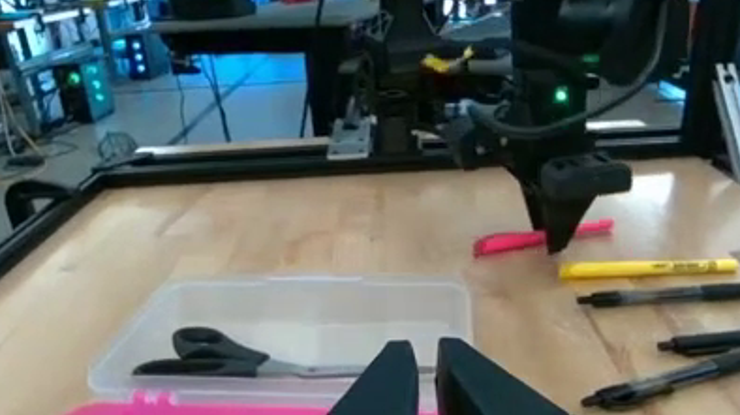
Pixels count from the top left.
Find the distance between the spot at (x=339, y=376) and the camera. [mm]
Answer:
About 365 mm
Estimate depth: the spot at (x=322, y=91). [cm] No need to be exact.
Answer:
About 114 cm
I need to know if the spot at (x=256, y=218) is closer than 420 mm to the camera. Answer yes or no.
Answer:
No
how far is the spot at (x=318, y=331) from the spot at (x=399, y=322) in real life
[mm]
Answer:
About 57 mm
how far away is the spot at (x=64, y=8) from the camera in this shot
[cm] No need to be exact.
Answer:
About 432 cm
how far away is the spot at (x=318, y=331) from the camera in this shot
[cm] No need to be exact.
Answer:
About 42 cm
